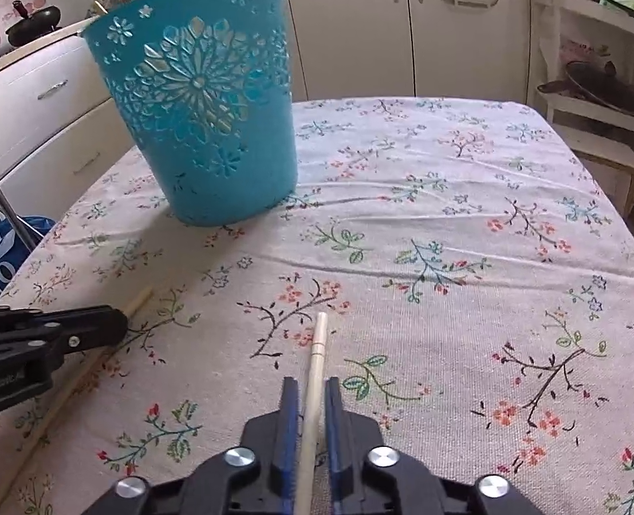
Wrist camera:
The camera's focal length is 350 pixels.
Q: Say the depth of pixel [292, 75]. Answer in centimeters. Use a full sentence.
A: Pixel [292, 75] has a depth from the camera of 113.2 centimeters.
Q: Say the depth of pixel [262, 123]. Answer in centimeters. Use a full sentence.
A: Pixel [262, 123] has a depth from the camera of 20.3 centimeters.
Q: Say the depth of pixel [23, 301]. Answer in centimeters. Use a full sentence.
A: Pixel [23, 301] has a depth from the camera of 21.3 centimeters.
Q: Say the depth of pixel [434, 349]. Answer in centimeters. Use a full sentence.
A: Pixel [434, 349] has a depth from the camera of 14.0 centimeters.
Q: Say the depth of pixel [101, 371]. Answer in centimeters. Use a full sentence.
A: Pixel [101, 371] has a depth from the camera of 15.6 centimeters.
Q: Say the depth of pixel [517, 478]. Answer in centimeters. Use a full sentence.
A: Pixel [517, 478] has a depth from the camera of 9.0 centimeters.
